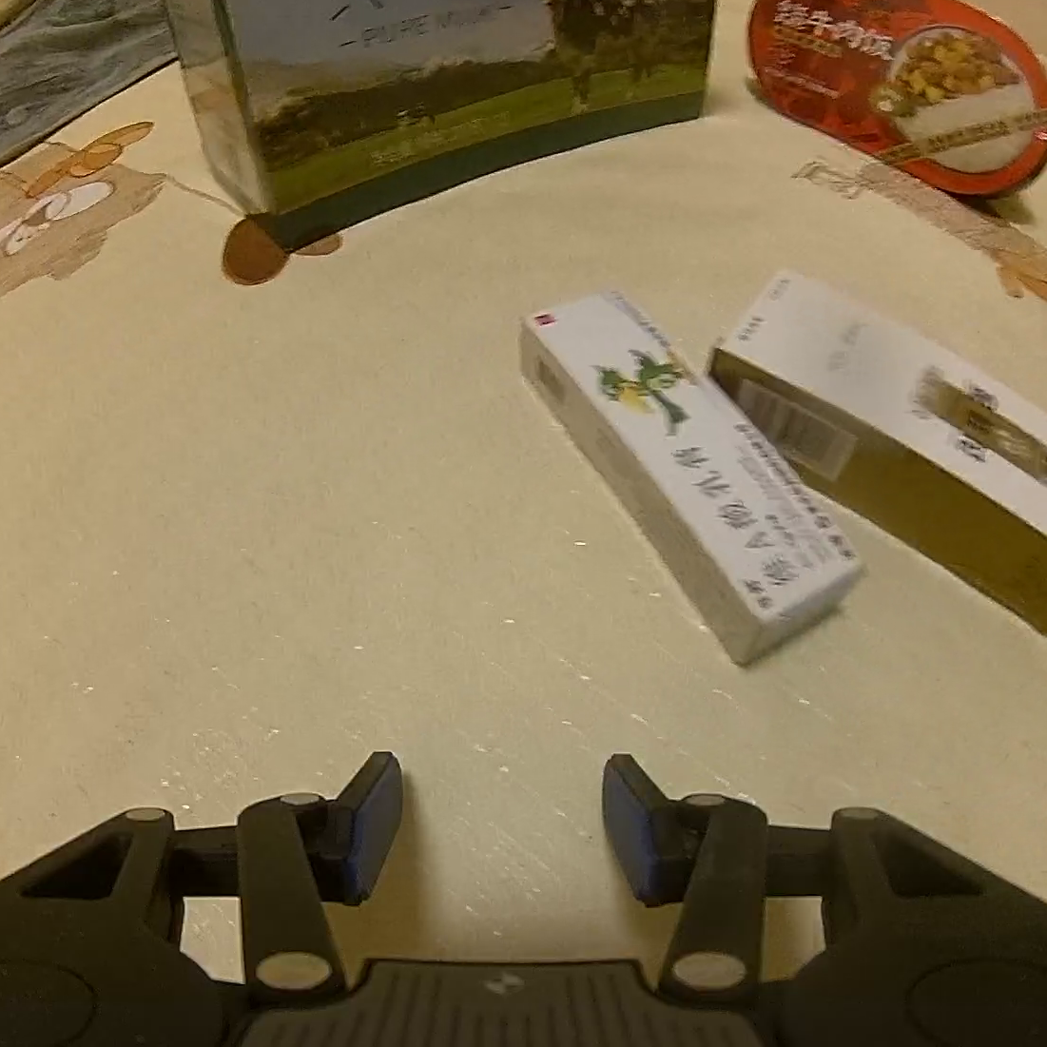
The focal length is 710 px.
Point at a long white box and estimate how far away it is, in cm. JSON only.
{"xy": [691, 473], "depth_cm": 18.8}
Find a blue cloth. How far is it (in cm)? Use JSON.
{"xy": [21, 87], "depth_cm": 45.0}
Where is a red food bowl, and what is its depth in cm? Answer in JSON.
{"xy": [905, 87], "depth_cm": 29.8}
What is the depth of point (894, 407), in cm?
18.5
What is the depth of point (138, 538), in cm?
21.7
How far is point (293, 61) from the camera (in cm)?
21.3
